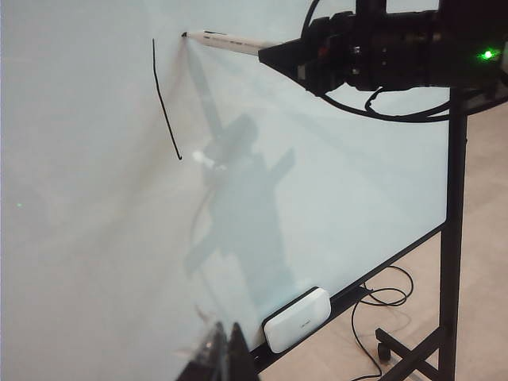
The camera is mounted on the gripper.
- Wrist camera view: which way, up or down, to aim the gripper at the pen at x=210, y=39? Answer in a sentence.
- The answer is up.
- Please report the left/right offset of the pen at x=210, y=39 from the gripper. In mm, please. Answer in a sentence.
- That's 50 mm left.
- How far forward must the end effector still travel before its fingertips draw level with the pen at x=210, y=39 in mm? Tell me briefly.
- 370 mm from the fingertips.
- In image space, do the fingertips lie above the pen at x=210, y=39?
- No.
